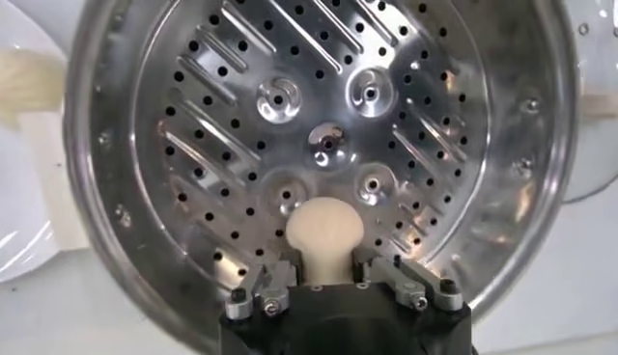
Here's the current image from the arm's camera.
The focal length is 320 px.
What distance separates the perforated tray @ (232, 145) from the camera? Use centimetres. 22.8
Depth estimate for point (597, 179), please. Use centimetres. 47.8
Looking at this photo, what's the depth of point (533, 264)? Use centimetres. 49.7
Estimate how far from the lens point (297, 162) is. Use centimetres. 24.0
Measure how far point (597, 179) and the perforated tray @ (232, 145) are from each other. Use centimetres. 55.2
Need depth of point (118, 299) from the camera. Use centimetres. 40.8
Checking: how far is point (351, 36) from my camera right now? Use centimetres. 22.8
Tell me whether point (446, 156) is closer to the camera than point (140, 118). No.
